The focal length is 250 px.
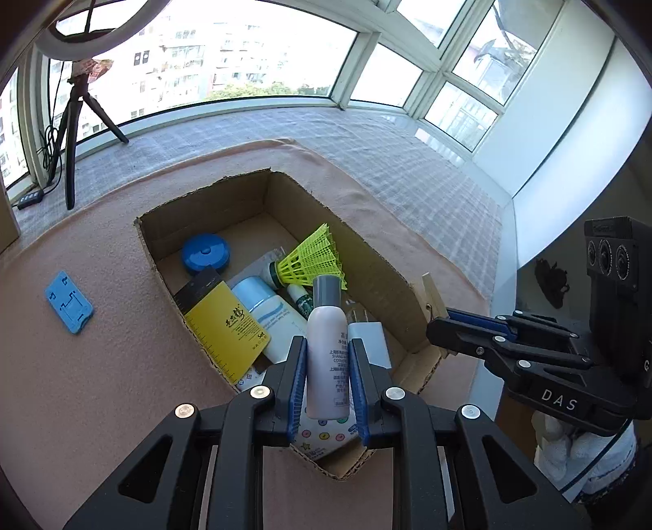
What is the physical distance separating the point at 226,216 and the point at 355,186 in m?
0.239

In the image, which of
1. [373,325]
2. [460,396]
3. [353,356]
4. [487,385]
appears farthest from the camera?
[487,385]

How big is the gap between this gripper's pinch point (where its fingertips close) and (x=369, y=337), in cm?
9.5

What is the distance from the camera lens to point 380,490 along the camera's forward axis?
161 millimetres

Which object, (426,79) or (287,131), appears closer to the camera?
(287,131)

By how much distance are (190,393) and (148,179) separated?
29.6 cm

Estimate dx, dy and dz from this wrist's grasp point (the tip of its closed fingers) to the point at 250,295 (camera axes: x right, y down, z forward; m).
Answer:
(-0.063, -0.020, 0.068)

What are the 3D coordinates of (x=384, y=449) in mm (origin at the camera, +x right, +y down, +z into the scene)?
(53, 158, 188)

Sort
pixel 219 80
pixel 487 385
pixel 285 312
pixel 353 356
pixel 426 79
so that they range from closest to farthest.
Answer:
pixel 353 356 → pixel 285 312 → pixel 487 385 → pixel 219 80 → pixel 426 79

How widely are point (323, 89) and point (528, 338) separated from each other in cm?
88.1

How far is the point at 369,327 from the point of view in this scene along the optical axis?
22.2 centimetres

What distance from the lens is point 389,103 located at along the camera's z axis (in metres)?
1.026

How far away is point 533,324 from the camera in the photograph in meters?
0.134

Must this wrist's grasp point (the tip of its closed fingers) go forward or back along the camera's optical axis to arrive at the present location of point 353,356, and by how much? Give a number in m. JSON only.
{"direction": "back", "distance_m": 0.026}

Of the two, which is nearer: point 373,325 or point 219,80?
point 373,325

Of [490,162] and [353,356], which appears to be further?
[490,162]

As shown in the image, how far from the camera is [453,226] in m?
0.481

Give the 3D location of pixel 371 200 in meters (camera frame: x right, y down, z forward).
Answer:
(0.073, -0.129, 0.400)

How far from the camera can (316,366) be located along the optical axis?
10.6 centimetres

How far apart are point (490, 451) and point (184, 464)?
8.5 centimetres

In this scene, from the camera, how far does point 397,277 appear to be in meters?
0.229

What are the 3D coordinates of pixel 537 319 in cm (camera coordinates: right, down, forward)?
(15.8, 3.2, 13.8)

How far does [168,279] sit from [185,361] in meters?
0.080

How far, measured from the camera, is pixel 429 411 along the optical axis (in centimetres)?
6.6

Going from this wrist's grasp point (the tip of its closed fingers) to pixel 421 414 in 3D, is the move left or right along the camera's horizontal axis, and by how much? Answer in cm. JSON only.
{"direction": "right", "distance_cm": 3.0}

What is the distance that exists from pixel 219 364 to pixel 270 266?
9.9 cm

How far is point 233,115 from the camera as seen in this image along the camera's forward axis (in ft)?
1.530
